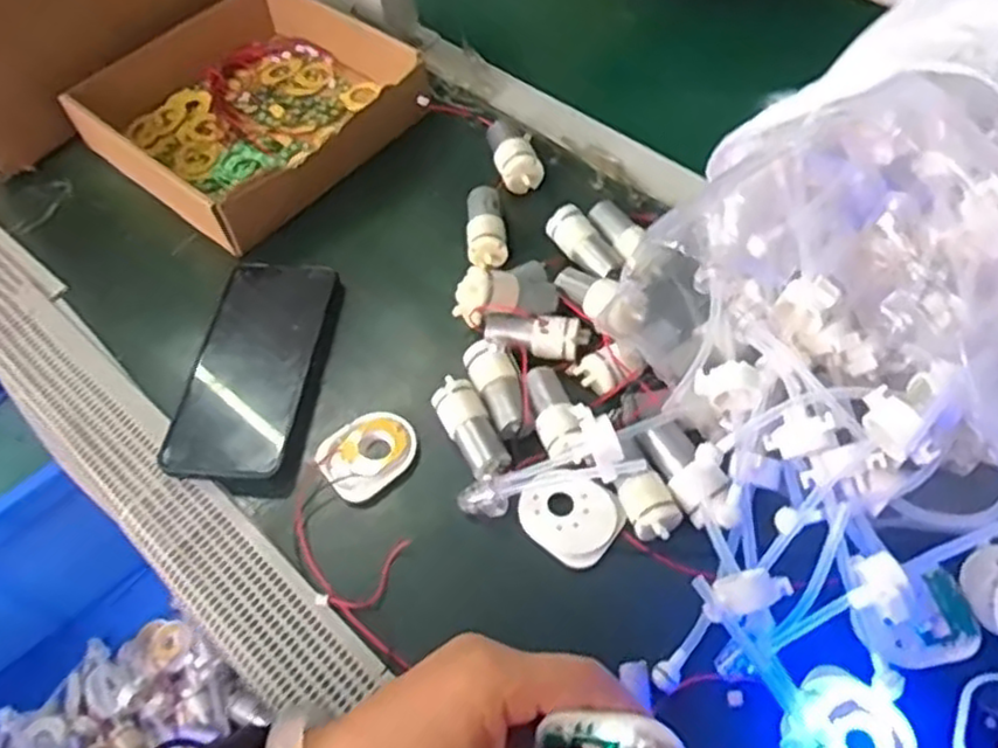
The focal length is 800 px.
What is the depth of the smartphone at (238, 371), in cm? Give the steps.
Opposite edges: (286, 266), (214, 480)
Actual size parallel to the image plane ≈ 14.6 cm
Apparent size = √((286 − 214)² + (480 − 266)²) = 226 px
Distance from the camera = focal length × actual size / apparent size = 800 × 14.6 / 226 = 51.7 cm
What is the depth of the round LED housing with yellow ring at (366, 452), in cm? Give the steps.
Opposite edges: (330, 484), (409, 422)
Actual size parallel to the image plane ≈ 6.1 cm
Apparent size = √((409 − 330)² + (484 − 422)²) = 100 px
Distance from the camera = focal length × actual size / apparent size = 800 × 6.1 / 100 = 48.8 cm
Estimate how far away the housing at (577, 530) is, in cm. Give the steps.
Opposite edges: (518, 519), (625, 519)
Actual size parallel to the image plane ≈ 6.1 cm
Apparent size = 625 − 518 = 107 px
Distance from the camera = focal length × actual size / apparent size = 800 × 6.1 / 107 = 45.6 cm
